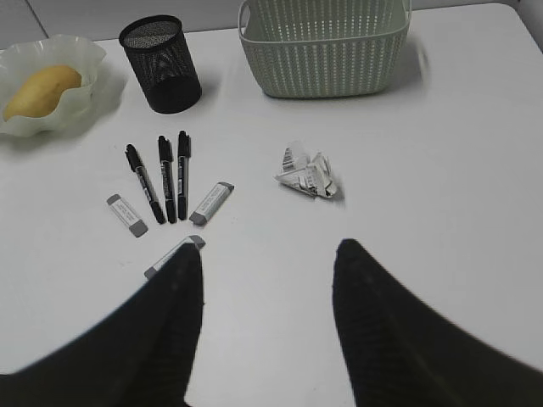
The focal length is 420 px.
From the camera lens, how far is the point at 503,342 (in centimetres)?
31.2

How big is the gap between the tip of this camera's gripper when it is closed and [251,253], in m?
0.28

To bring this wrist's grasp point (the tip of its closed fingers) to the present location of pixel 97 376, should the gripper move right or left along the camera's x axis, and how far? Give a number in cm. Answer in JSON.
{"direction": "left", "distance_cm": 2.4}

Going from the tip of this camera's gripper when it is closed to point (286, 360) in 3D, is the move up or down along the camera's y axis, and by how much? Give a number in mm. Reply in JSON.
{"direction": "down", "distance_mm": 110}

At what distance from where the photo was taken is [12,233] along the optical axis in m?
0.45

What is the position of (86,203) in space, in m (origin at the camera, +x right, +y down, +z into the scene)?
(-0.209, 0.017, 0.468)

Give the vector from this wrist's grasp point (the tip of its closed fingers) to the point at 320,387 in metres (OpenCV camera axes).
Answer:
(0.036, 0.123, 0.190)

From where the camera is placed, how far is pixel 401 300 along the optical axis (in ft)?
0.28

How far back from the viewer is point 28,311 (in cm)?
39.0

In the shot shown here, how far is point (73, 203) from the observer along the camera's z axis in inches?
18.54

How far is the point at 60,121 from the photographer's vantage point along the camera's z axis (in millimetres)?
540

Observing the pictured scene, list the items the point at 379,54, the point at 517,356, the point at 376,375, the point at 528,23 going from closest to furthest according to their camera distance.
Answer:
the point at 376,375, the point at 517,356, the point at 379,54, the point at 528,23

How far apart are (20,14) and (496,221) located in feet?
2.61

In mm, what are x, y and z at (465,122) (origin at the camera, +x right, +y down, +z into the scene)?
(213, -72, 464)

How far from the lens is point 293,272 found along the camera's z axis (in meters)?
0.38

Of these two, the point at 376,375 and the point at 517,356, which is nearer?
the point at 376,375

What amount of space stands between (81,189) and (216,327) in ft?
0.81

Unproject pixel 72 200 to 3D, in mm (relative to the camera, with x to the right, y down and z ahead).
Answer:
(-226, 15, 473)

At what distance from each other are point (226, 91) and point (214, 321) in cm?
32.4

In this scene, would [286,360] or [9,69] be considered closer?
[286,360]

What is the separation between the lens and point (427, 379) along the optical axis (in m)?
0.06

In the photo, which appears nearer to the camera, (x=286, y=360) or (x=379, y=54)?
(x=286, y=360)

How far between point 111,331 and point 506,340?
32.5 cm

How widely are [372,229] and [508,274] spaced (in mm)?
115

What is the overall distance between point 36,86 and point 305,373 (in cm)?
47.4

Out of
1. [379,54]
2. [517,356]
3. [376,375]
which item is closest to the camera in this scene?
[376,375]

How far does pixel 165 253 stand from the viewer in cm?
40.7
